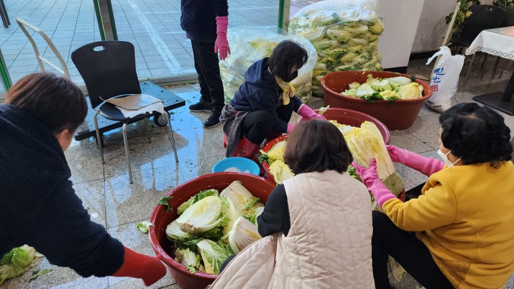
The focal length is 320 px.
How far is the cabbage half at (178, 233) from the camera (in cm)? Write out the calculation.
Endpoints: (167, 225), (185, 240)
Real size ≈ 13.4 cm
Apparent size = sqrt((185 - 167)^2 + (240 - 225)^2) = 23 px
Distance = focal length * real size / apparent size = 320 * 13.4 / 23 = 186.4 cm
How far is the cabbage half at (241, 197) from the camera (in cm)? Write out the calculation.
Endpoints: (225, 187), (254, 210)
Real size ≈ 23.1 cm
Apparent size = sqrt((254 - 225)^2 + (210 - 187)^2) = 37 px
Distance = focal length * real size / apparent size = 320 * 23.1 / 37 = 199.8 cm
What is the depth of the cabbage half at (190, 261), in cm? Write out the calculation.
Endpoints: (176, 249), (202, 270)
Real size ≈ 18.0 cm
Apparent size = sqrt((202 - 176)^2 + (270 - 249)^2) = 33 px
Distance = focal length * real size / apparent size = 320 * 18.0 / 33 = 174.5 cm
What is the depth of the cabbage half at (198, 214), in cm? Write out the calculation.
Endpoints: (179, 227), (221, 201)
Real size ≈ 28.5 cm
Apparent size = sqrt((221 - 179)^2 + (227 - 201)^2) = 49 px
Distance = focal length * real size / apparent size = 320 * 28.5 / 49 = 186.1 cm
